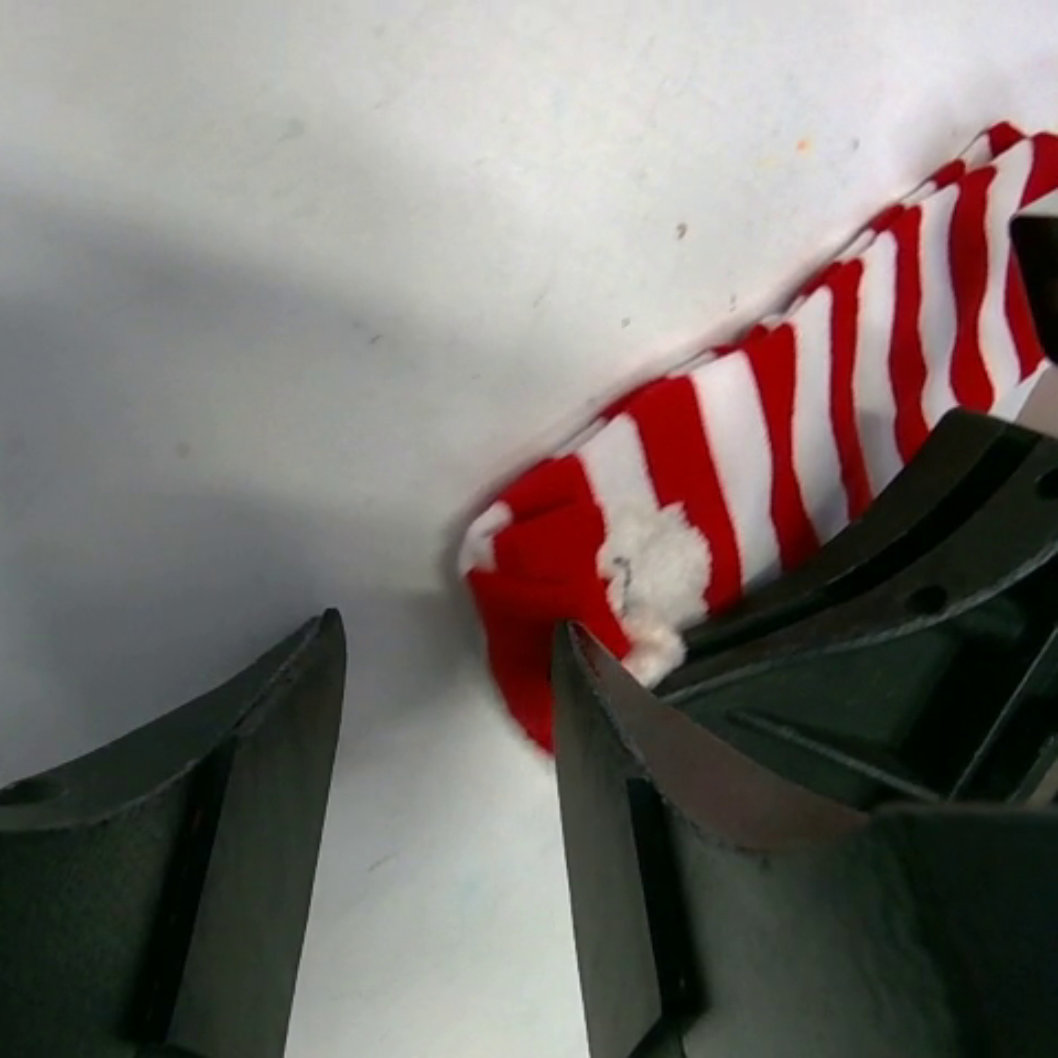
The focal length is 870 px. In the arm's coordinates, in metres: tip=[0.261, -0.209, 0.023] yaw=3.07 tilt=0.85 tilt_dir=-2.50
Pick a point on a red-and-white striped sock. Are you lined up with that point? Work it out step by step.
Red-and-white striped sock: pixel (708, 483)
Going straight down, the gripper lands at: (396, 609)
Gap right in the picture ≈ 0.075 m
Gap up in the picture ≈ 0.012 m
Picture right, in the arm's axes = (cos(yaw), sin(yaw)) = (cos(3.07), sin(3.07)) = (-0.997, 0.072)
Picture up, in the arm's axes = (-sin(yaw), cos(yaw)) = (-0.072, -0.997)
Move = gap right · picture right + gap up · picture up = 0.075 · (-0.997, 0.072) + 0.012 · (-0.072, -0.997) = (-0.076, -0.007) m
New position = tip + move = (0.261, -0.209) + (-0.076, -0.007) = (0.185, -0.216) m
Distance to move = √((-0.076)² + (-0.007)²) = 0.076 m
Lined up (within 0.02 m)? 0.076 ≥ 0.02, so no
